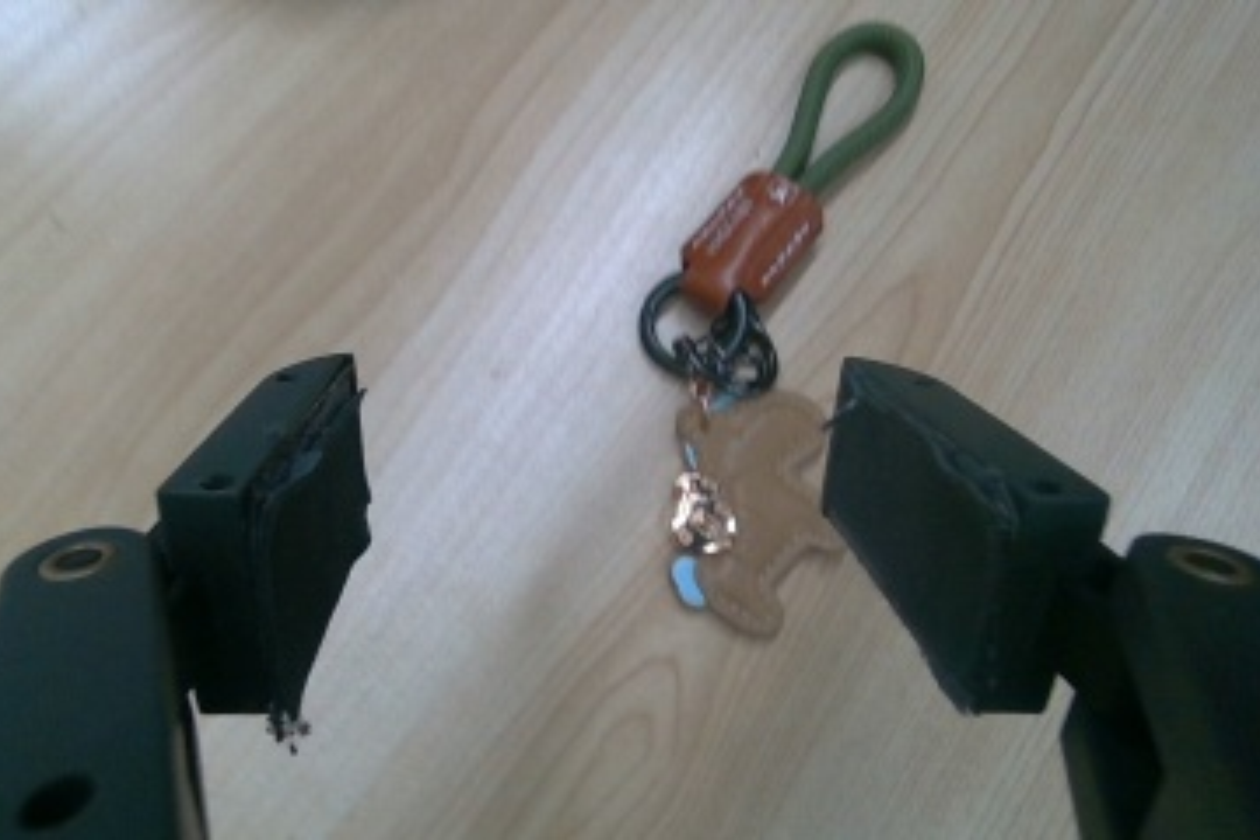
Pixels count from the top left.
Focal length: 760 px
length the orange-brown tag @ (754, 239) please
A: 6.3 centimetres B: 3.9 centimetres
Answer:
B
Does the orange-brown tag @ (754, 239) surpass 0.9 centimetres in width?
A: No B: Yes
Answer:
B
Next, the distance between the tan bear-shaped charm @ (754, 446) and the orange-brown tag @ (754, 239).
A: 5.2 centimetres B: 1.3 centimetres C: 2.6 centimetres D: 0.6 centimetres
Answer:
A
